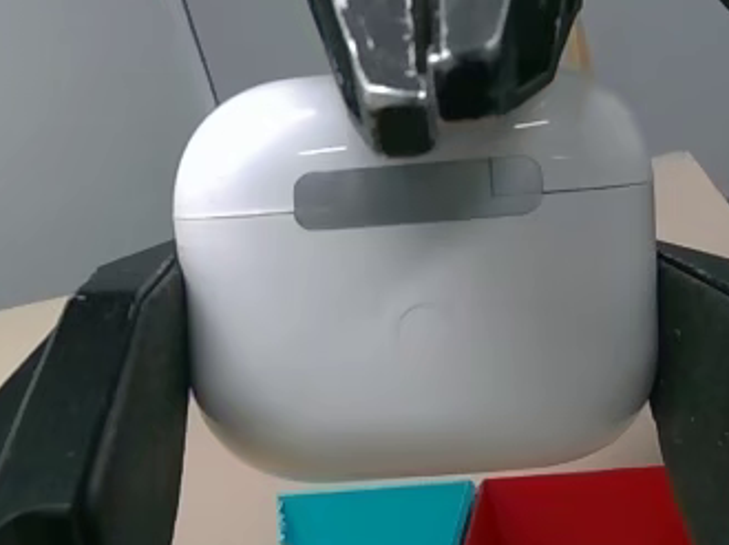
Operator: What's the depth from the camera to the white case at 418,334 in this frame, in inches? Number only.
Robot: 3.4
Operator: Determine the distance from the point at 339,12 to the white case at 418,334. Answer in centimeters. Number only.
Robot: 3.3
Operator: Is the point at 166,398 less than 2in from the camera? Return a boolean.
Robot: False
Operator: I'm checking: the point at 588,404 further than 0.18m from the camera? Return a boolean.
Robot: False
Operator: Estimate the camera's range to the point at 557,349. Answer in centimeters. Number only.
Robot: 8.6
